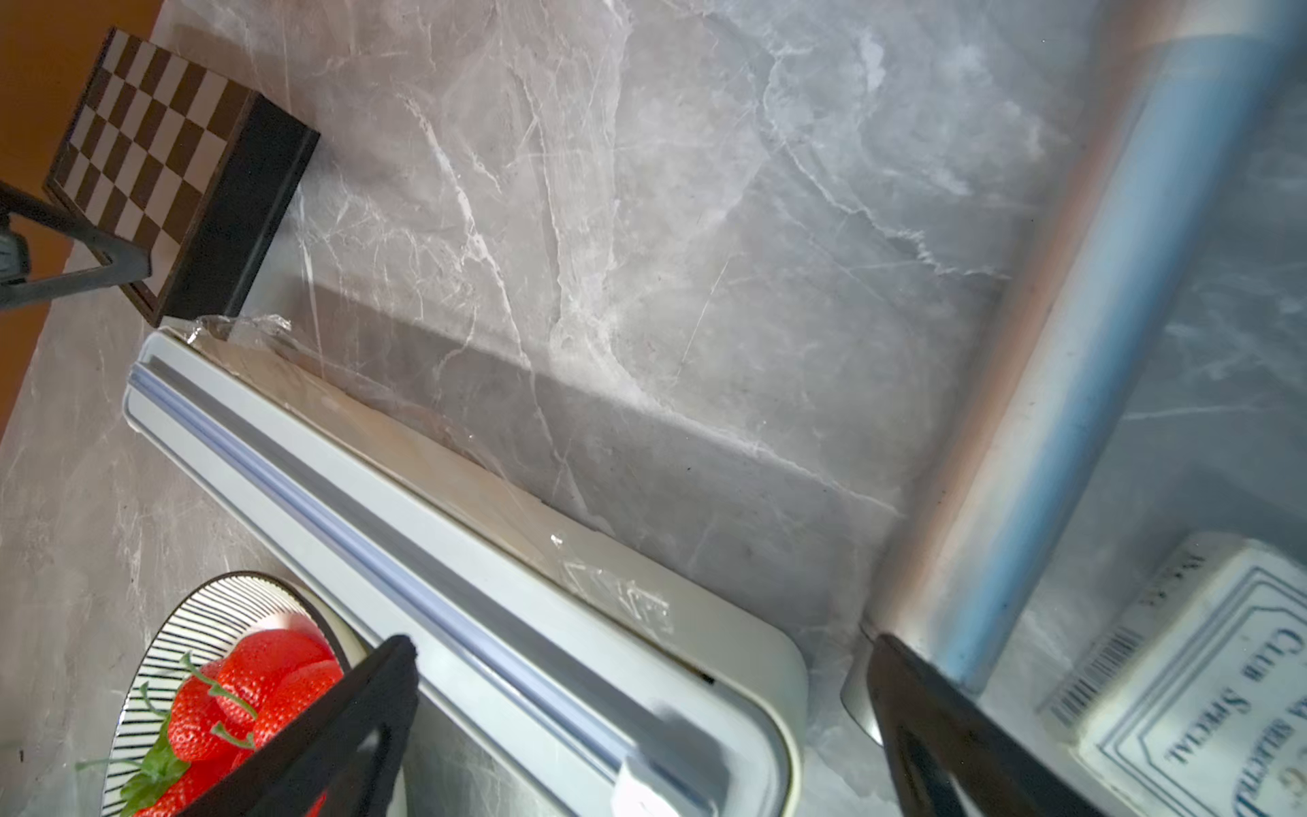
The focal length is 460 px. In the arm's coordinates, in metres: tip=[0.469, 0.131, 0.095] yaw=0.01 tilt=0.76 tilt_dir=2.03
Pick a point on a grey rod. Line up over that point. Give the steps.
Grey rod: pixel (1168, 77)
Going straight down, the gripper lands at: (723, 595)
Error right in the image: about 0.121 m
Error up in the image: about 0.126 m
Image right, in the arm's axes = (cos(yaw), sin(yaw)) = (cos(0.01), sin(0.01)) = (1.000, 0.010)
Image up, in the arm's axes = (-sin(yaw), cos(yaw)) = (-0.010, 1.000)
Move = error right * image right + error up * image up = 0.121 * (1.000, 0.010) + 0.126 * (-0.010, 1.000) = (0.120, 0.127) m
New position = tip + move = (0.469, 0.131) + (0.120, 0.127) = (0.589, 0.258) m
Distance to move = sqrt(0.120^2 + 0.127^2) = 0.175 m
Lined up before the move (within 0.02 m)? 0.175 >= 0.02, so no
